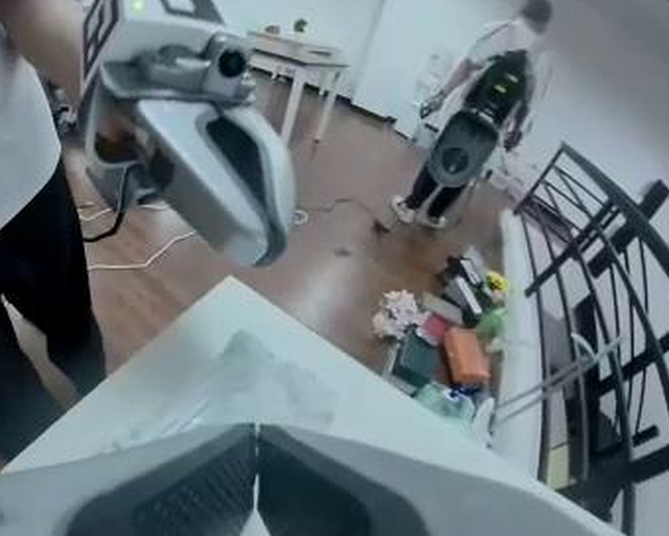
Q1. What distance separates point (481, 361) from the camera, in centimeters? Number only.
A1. 134.9

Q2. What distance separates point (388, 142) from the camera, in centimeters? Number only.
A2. 348.5

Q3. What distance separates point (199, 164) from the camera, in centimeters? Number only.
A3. 12.7

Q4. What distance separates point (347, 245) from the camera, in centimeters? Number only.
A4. 185.4

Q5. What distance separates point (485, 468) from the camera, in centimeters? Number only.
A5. 29.1

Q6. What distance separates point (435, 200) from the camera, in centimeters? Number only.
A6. 232.7

